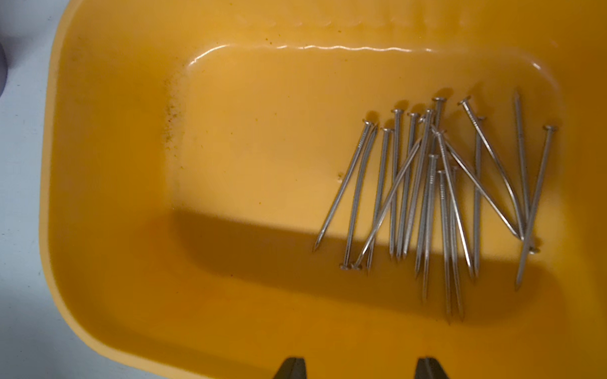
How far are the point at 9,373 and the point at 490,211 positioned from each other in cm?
34.6

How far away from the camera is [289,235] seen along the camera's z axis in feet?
0.642

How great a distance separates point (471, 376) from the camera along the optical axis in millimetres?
131

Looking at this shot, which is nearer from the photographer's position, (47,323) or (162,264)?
(162,264)

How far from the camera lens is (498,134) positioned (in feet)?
0.498

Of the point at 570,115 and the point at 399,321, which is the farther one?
the point at 399,321

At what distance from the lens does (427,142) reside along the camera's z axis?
0.162 metres

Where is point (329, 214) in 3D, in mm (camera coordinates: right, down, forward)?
(16, 13, 185)

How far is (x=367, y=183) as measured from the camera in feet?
0.585

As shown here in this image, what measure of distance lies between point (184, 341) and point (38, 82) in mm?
212

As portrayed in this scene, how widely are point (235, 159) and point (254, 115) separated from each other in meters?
0.027

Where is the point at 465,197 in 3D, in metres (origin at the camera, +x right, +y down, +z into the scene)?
(0.082, 0.004, 0.159)

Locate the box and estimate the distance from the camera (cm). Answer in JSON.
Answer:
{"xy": [110, 198], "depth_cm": 19.3}

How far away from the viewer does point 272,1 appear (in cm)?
16.2

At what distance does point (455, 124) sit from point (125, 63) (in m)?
0.169

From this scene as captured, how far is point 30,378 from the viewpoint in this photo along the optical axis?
27.8cm

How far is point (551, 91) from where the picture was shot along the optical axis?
142 millimetres

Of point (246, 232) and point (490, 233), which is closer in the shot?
point (490, 233)
